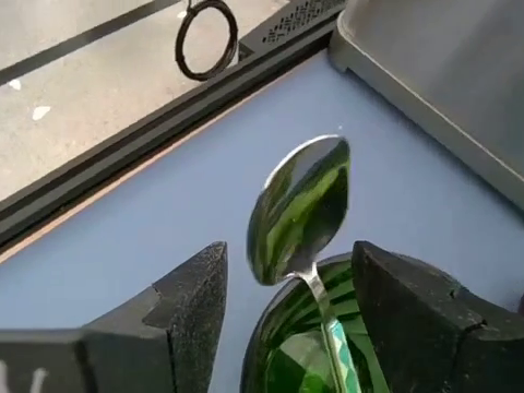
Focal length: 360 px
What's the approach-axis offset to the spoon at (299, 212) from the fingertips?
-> 0.3 in.
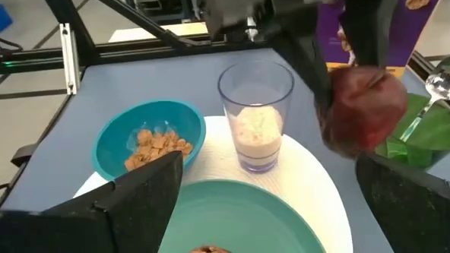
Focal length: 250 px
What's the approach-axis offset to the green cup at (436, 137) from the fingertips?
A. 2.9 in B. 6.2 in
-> B.
